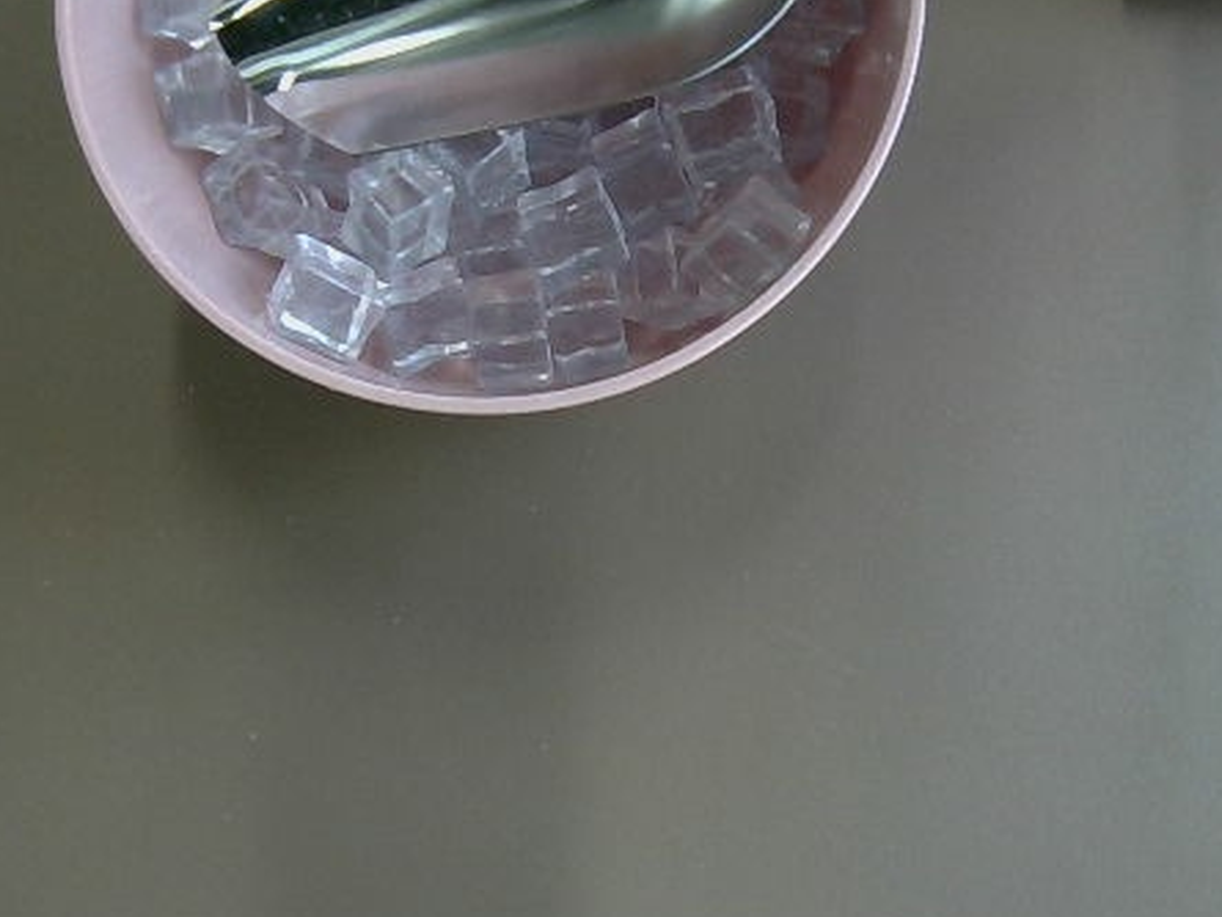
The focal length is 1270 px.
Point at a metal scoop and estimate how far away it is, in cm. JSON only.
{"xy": [392, 20], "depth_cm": 29.3}
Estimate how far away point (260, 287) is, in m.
0.32
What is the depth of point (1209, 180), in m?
0.37
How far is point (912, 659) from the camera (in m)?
0.37
